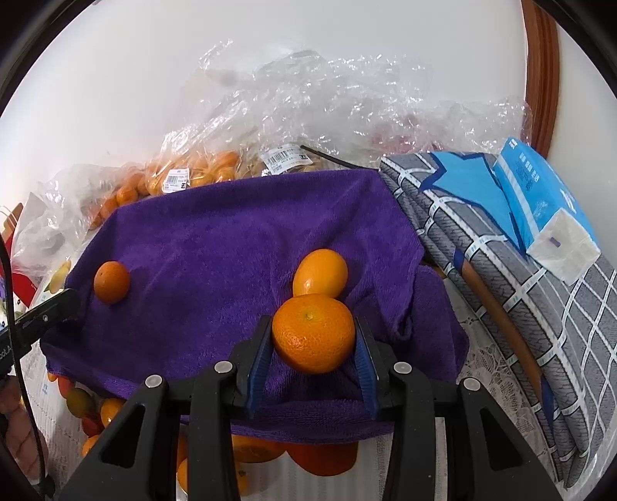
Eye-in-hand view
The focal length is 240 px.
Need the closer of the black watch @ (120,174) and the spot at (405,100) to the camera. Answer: not in view
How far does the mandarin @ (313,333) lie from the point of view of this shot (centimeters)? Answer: 9.8
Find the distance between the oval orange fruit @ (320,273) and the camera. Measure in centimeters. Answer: 14.1
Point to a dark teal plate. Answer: dark teal plate not found
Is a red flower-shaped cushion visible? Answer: no
